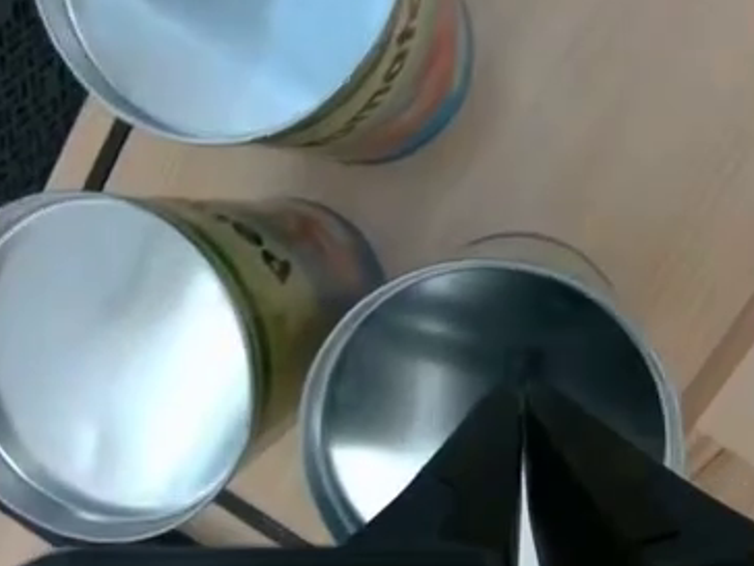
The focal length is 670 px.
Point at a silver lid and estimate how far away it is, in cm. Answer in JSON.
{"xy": [92, 384], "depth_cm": 13.3}
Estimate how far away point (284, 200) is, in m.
0.214
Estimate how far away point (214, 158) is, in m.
0.224
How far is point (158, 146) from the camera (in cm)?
22.6
